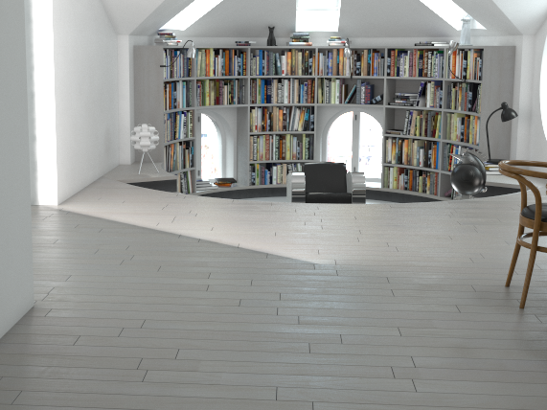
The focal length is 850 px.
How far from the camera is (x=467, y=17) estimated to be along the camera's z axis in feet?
33.7

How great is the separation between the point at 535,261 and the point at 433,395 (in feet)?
7.84

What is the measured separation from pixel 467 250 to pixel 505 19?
4222 mm

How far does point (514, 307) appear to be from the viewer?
4.53 meters

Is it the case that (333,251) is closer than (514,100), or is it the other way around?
(333,251)

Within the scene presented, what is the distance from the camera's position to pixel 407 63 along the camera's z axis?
11.1 m

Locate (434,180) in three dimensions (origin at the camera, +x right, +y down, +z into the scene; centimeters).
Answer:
(205, -32, 1101)

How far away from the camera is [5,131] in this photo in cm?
387

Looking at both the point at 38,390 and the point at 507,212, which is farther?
the point at 507,212

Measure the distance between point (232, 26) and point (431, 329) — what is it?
773 centimetres

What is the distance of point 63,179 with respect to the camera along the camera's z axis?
24.0 ft

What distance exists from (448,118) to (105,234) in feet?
19.2

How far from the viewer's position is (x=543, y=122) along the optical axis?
29.8 feet

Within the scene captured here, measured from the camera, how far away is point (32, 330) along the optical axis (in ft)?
13.1

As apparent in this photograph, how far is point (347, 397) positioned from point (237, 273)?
6.10 ft

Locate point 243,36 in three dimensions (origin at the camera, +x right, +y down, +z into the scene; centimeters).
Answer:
(-41, -229, 1151)

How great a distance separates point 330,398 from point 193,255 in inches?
92.6

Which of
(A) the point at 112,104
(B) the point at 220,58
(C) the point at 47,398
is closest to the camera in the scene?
(C) the point at 47,398

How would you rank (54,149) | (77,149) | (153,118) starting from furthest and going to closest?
(153,118) > (77,149) > (54,149)

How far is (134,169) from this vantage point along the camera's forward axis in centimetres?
936

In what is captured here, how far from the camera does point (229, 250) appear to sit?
5648 mm

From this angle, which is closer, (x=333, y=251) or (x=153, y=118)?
(x=333, y=251)

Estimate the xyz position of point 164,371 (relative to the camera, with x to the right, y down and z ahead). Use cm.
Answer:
(-46, 69, 353)
